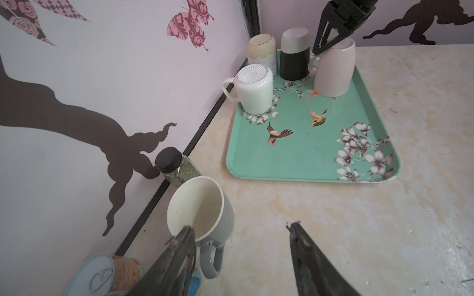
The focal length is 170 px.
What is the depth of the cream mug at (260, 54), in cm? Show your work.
True size ~ 8.4 cm
Edge pixels: (247, 56), (276, 53)
Apparent size = sqrt((276 - 247)**2 + (56 - 53)**2) = 29 px
Distance = focal length * true size / apparent size = 170 * 8.4 / 29 = 49.2 cm
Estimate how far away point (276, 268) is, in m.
0.243
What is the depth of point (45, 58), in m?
0.224
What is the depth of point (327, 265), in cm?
6.1
